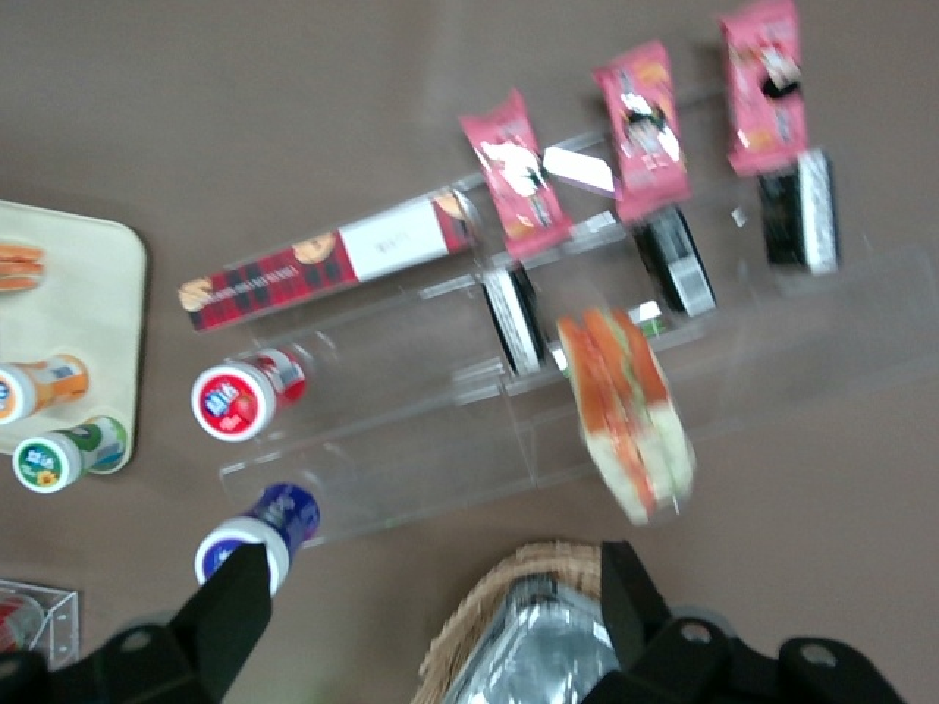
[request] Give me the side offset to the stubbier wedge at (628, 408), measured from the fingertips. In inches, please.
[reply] right 3.5in
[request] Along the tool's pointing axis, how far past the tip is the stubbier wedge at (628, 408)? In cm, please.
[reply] about 14.8cm
